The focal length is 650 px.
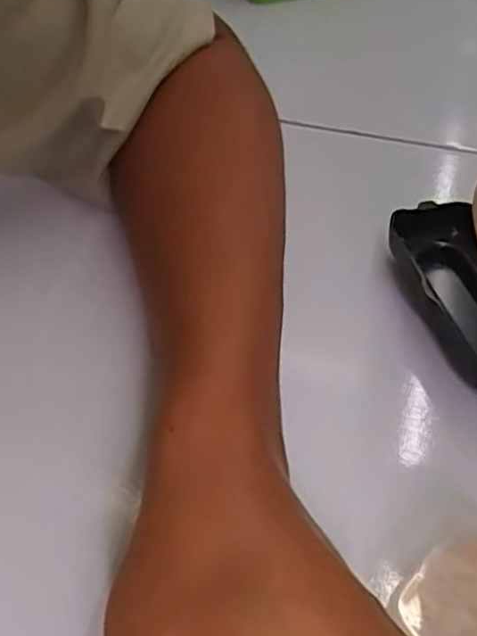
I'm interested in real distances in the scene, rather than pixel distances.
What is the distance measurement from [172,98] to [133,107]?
1.9 cm

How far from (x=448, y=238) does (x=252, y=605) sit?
243 millimetres

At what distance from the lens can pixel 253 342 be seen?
24.9 centimetres

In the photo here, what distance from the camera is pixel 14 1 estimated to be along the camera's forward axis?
25.4cm

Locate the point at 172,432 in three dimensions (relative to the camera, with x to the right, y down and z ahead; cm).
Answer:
(-2.1, 3.7, 21.1)

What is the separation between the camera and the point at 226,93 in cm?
31.3

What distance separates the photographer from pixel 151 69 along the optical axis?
1.008ft

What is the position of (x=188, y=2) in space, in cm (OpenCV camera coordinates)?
(-2.5, -15.9, 32.6)

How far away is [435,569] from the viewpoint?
24.0 centimetres

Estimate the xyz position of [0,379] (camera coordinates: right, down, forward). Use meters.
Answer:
(-0.118, 0.030, 0.322)

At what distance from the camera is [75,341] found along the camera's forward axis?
1.078 feet

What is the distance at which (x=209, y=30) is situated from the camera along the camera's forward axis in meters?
0.325

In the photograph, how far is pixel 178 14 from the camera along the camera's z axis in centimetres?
31.5

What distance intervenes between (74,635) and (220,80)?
0.814ft

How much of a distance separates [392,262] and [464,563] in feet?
0.509

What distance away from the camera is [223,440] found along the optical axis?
0.211 meters

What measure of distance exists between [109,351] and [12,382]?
5.0 centimetres

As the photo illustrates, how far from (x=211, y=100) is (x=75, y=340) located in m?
0.136
